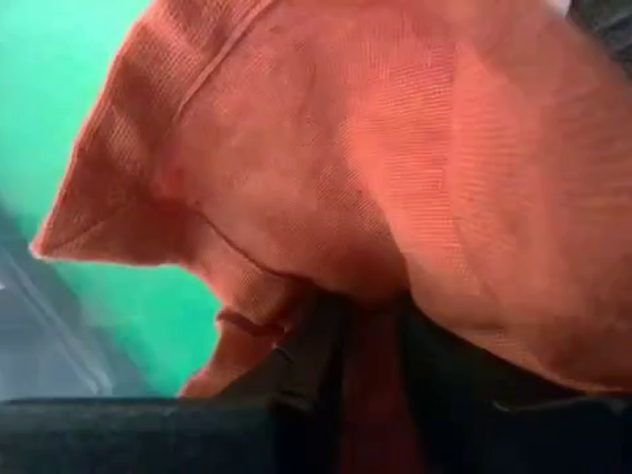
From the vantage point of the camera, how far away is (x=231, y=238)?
107 mm

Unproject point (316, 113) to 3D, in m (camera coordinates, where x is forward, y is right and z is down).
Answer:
(0.092, 0.000, -0.026)

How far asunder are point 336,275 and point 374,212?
1.9 cm

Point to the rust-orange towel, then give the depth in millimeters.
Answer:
[433, 198], 81 millimeters

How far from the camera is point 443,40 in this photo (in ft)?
0.257

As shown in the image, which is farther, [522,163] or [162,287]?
[162,287]

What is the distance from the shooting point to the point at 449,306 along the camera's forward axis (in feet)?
0.276

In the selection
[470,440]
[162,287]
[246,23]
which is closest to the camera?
[470,440]

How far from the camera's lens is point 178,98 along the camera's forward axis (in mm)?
93

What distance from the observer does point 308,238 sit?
10.0 cm

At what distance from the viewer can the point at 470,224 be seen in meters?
0.077

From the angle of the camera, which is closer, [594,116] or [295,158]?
[594,116]

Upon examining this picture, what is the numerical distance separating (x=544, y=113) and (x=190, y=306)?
193mm

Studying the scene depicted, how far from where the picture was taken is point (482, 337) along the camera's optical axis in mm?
80

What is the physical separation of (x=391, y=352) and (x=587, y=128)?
0.064m

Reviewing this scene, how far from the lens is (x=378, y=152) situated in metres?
0.087

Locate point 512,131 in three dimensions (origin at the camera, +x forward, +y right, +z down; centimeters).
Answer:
(7.2, 3.4, -1.8)
